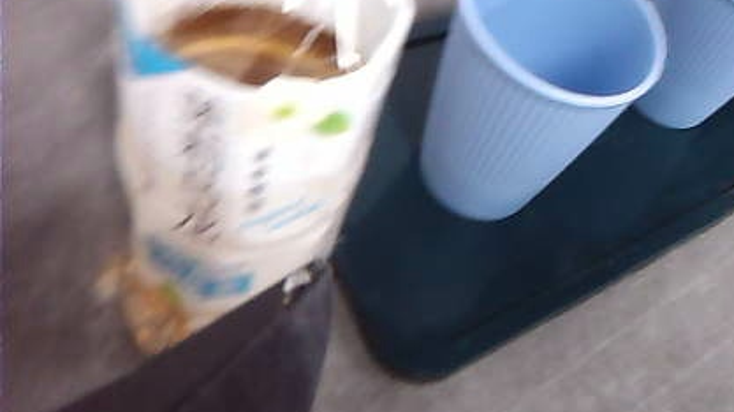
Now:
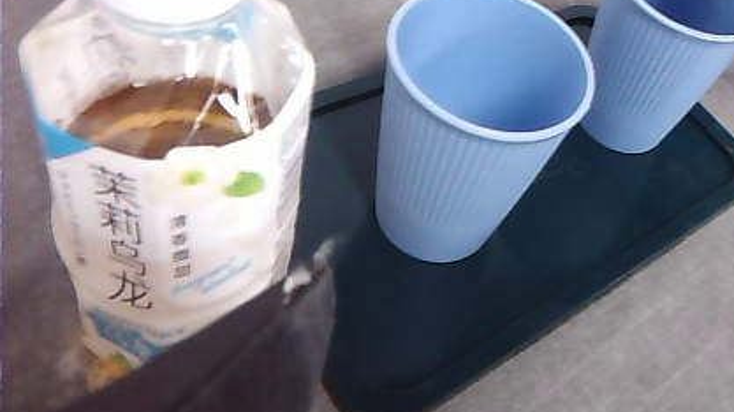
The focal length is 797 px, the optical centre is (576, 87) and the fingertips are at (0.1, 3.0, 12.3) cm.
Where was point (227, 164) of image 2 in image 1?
[321, 101]
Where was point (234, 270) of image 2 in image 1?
[304, 210]
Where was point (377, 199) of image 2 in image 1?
[423, 149]
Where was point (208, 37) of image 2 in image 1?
out of view
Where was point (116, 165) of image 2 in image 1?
[209, 90]
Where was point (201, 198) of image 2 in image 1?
[289, 133]
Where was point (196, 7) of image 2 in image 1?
out of view
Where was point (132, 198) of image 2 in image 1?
[219, 126]
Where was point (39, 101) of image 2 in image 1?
[131, 15]
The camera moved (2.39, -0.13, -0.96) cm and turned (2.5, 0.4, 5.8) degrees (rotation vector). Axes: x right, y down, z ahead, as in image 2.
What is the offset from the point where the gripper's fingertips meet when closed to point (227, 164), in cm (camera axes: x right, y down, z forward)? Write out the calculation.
Same point in image 1: (321, 101)
Lens distortion: small
With the camera's turn undone = (321, 101) rotated by (-2.5, -0.4, -5.8) degrees = (319, 162)
Shift in x = 319 - 227 = 92 px
Pixels from centre = 319 - 576 = -257 px
Depth = (focal length · move right - pixels from centre · move ahead) / shift = (797 · 2.39 - (-257) · (-0.96)) / 92 = (1904.83 - 246.72) / 92 = 1658.11 / 92 = 18.0 cm
Right of the camera = (x - centre x) · depth / focal length = (227 - 576) · 18.0 / 797 = -7.9 cm
Down from the camera = (y - centre y) · depth / focal length = (164 - 87) · 18.0 / 797 = 1.7 cm
Offset = (right, down, depth) - fingertips = (-7.9, 1.7, 18.0) - (0.1, 3.0, 12.3) = (-8.0, -1.3, 5.7) cm
Would closing now pinch that exact spot? no
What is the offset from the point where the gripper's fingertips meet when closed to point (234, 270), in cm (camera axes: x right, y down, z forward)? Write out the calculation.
Same point in image 1: (304, 210)
Lens distortion: small
With the camera's turn undone = (304, 210) rotated by (-2.5, -0.4, -5.8) degrees = (311, 274)
Shift in x = 311 - 234 = 77 px
Pixels from centre = 311 - 576 = -265 px
Depth = (focal length · move right - pixels from centre · move ahead) / shift = (797 · 2.39 - (-265) · (-0.96)) / 77 = (1904.83 - 254.4) / 77 = 1650.43 / 77 = 21.4 cm
Right of the camera = (x - centre x) · depth / focal length = (234 - 576) · 21.4 / 797 = -9.2 cm
Down from the camera = (y - centre y) · depth / focal length = (270 - 87) · 21.4 / 797 = 4.9 cm
Offset = (right, down, depth) - fingertips = (-9.2, 4.9, 21.4) - (0.1, 3.0, 12.3) = (-9.3, 1.9, 9.1) cm
Would closing now pinch that exact spot? no
